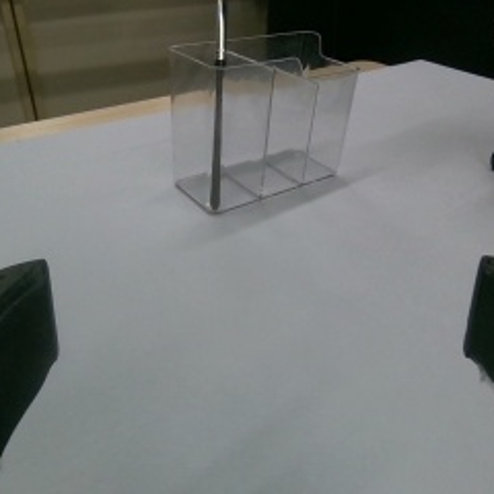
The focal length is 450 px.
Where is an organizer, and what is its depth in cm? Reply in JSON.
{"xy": [287, 87], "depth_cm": 28.7}
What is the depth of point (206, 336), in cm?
22.5
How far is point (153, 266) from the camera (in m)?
0.268
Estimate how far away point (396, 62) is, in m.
1.294
